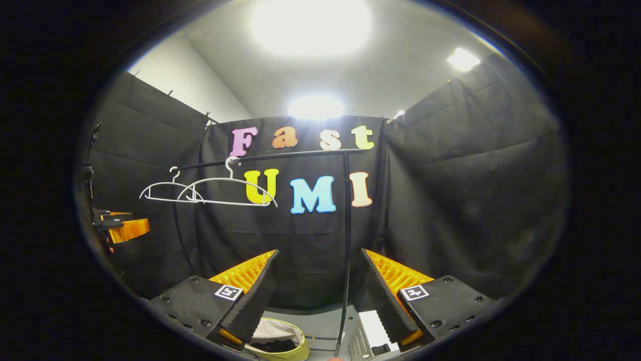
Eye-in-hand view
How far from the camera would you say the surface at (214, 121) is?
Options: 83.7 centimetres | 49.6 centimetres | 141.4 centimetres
141.4 centimetres
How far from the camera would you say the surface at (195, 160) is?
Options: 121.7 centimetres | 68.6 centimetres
121.7 centimetres
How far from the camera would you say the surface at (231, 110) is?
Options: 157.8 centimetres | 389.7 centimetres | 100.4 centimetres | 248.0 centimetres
248.0 centimetres
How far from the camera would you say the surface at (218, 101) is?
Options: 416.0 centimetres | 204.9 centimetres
204.9 centimetres
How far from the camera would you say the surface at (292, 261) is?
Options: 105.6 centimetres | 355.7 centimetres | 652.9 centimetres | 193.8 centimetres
105.6 centimetres
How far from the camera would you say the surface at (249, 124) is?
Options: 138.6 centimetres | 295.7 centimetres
138.6 centimetres
